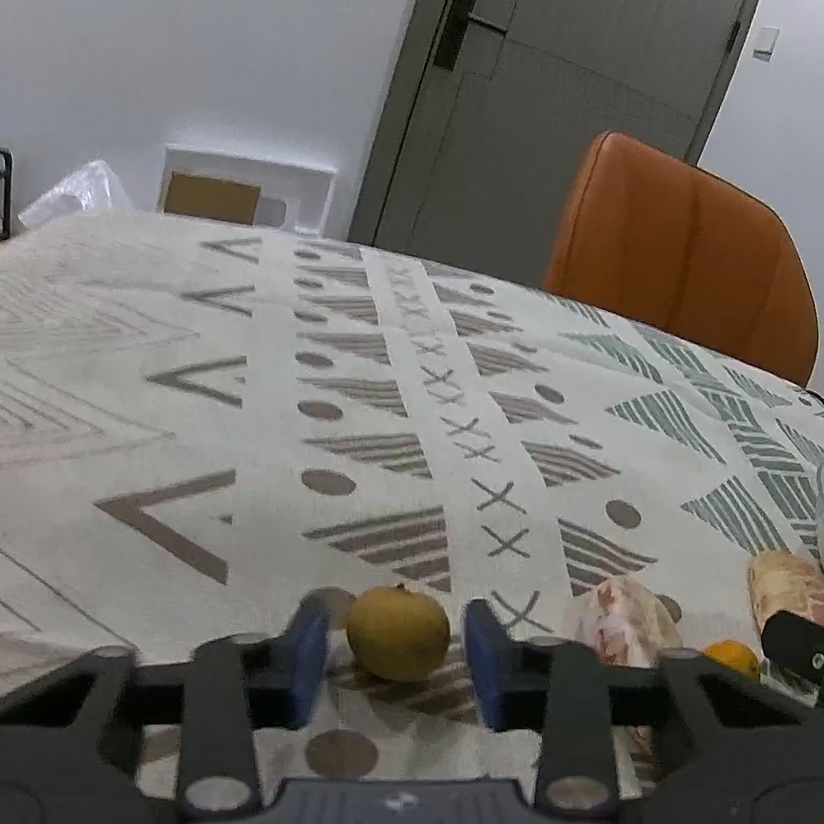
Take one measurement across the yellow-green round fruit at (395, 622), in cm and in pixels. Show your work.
Actual span ≈ 2.7 cm
Edges: (392, 586), (402, 683)
Span in the image = √((402 − 392)² + (683 − 586)²) = 98 px
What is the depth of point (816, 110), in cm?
100.0
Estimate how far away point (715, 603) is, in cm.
22.4
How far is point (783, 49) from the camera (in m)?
1.069
